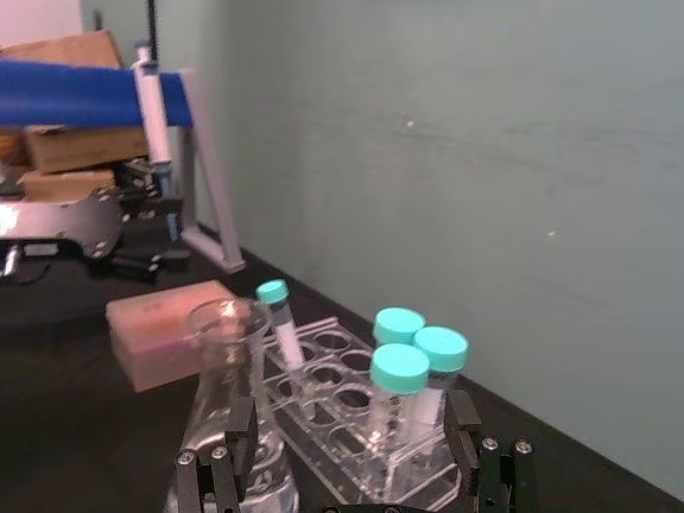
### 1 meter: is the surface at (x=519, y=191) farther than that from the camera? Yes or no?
No.

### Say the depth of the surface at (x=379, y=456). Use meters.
About 0.287 meters.

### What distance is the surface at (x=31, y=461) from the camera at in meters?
About 0.335 meters.

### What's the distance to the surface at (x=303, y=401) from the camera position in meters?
About 0.383 meters.

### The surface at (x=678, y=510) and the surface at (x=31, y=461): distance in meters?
About 0.470 meters.

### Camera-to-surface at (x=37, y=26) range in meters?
About 2.330 meters.

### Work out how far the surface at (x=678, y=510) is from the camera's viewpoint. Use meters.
About 0.344 meters.

